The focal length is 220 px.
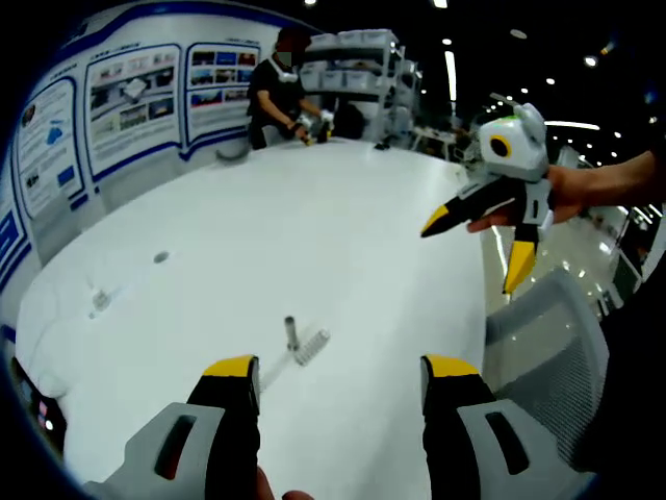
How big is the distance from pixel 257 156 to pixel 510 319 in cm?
117.5

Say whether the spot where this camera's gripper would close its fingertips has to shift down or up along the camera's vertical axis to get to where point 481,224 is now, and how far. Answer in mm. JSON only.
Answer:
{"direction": "up", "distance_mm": 97}

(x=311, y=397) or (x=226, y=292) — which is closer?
(x=311, y=397)

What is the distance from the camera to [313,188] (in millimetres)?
663

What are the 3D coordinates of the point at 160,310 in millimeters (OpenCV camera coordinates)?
(-278, 88, 260)

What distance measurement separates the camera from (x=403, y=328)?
0.286 meters

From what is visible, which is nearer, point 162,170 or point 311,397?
point 311,397

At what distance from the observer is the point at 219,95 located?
1573 mm

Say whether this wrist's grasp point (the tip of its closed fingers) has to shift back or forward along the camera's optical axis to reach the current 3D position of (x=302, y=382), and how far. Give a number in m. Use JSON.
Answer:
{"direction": "forward", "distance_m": 0.102}

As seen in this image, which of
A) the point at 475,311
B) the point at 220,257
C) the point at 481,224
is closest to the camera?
the point at 481,224

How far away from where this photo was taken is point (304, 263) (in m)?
0.381

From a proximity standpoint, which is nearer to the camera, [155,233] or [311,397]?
[311,397]

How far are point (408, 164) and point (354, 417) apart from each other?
1161 millimetres

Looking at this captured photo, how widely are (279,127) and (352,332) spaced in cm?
144.6

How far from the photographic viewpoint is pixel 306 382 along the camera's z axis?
8.58 inches

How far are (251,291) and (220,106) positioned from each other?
2.336 m

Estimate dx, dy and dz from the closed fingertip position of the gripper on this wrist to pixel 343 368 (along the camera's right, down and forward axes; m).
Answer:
(0.005, 0.074, 0.120)

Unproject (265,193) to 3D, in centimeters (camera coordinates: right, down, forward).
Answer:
(-21.1, -18.5, 61.8)

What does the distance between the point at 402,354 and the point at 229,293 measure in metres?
0.265

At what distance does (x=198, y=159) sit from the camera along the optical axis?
69.80 inches

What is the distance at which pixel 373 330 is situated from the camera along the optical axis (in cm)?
28.1

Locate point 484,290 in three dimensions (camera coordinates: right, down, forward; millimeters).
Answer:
(283, 67, 352)

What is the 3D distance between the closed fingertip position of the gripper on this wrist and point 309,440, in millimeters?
140

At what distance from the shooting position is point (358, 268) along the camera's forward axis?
38.1 cm

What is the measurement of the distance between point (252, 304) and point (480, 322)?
1.171 ft

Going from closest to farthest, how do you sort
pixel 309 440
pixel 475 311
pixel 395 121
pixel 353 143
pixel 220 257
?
1. pixel 309 440
2. pixel 475 311
3. pixel 220 257
4. pixel 353 143
5. pixel 395 121

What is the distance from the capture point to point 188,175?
78.6cm
